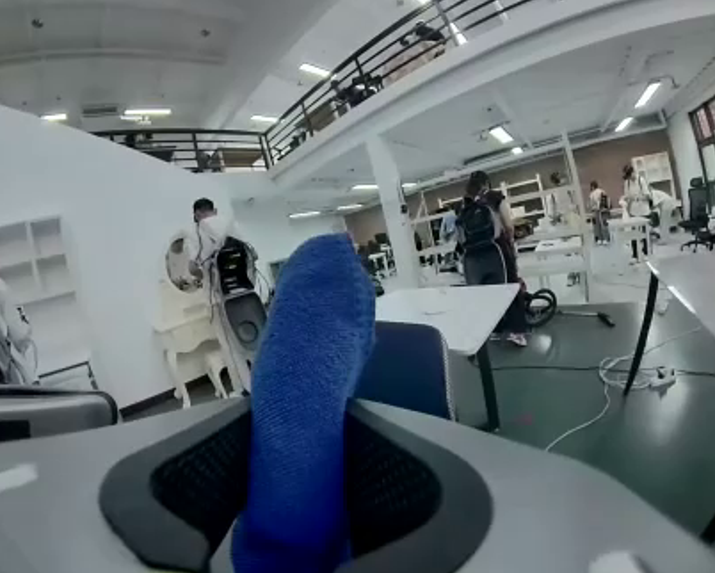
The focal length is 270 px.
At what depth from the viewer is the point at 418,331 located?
2.579 feet

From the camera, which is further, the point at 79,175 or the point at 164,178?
the point at 164,178

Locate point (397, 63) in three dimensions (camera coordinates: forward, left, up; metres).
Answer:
(2.902, -0.640, 2.867)

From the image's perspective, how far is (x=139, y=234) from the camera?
194.1 cm

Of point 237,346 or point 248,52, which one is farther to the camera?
point 248,52

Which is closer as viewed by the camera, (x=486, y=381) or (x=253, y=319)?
(x=486, y=381)

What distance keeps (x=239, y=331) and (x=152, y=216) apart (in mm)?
1535

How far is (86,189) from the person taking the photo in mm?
1523

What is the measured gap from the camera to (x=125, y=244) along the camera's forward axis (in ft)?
6.022

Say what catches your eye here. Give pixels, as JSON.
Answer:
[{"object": "blue cloth", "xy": [308, 362]}]

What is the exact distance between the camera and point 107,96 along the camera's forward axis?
359.8 centimetres

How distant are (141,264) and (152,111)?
5694mm

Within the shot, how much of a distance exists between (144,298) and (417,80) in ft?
11.885

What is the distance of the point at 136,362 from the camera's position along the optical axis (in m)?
1.857

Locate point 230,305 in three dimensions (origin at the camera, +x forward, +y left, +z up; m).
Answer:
(1.710, 0.873, -0.136)

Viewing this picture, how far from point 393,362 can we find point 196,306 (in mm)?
2159

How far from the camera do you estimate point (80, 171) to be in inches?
57.75

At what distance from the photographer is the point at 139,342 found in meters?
1.899
